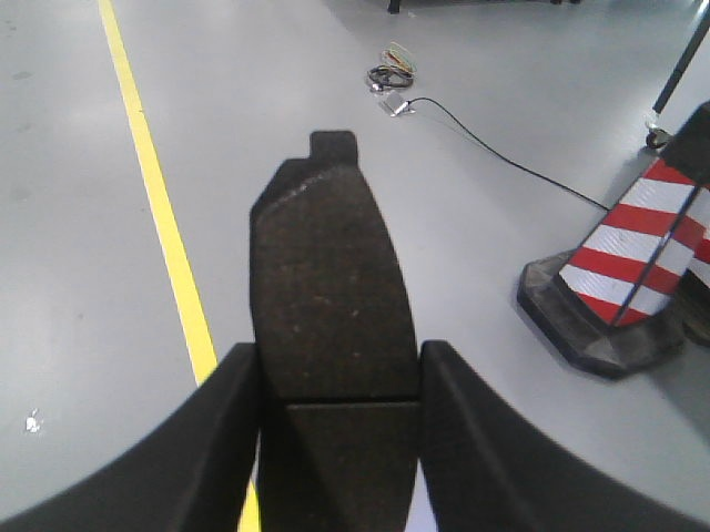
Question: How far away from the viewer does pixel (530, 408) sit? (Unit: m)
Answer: about 1.272 metres

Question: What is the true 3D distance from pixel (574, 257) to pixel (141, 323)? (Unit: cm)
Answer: about 109.4 centimetres

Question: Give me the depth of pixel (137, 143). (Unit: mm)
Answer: about 1842 millimetres

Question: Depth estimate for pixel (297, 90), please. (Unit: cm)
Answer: about 221.1 centimetres

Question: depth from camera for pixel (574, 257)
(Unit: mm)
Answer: about 1408 millimetres

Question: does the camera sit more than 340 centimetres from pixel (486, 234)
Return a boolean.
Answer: false

